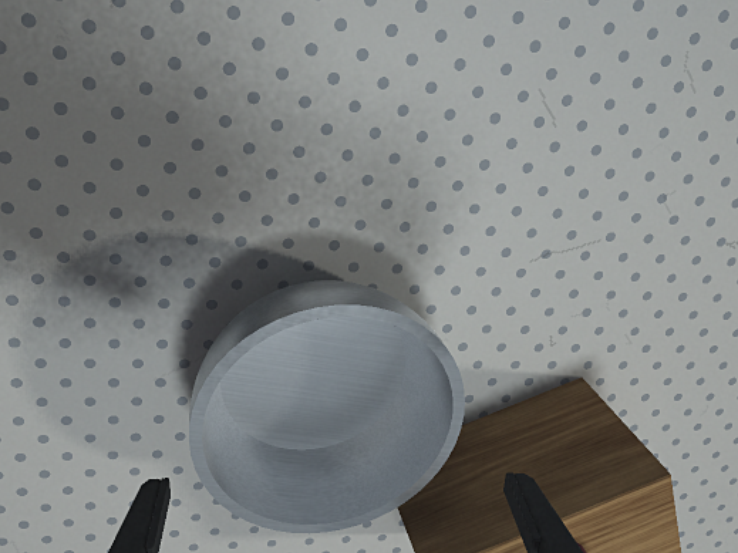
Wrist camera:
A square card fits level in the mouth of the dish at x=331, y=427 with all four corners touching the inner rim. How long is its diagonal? 7.1 centimetres.
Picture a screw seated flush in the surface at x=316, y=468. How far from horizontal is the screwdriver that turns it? 23 deg.
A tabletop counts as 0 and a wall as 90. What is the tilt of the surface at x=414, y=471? 87 deg.
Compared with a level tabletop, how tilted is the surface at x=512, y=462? 90 deg.
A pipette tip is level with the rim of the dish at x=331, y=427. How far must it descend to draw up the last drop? 2.5 centimetres.
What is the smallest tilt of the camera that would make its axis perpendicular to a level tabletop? 31 deg.
